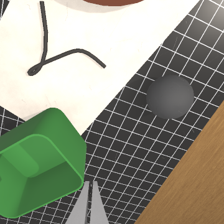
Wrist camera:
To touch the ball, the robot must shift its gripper 10.1 centimeters to the right, 5.6 centimeters up and 9.3 centimeters forward.
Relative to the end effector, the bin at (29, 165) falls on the left.
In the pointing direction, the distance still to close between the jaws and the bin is 15.0 centimeters.
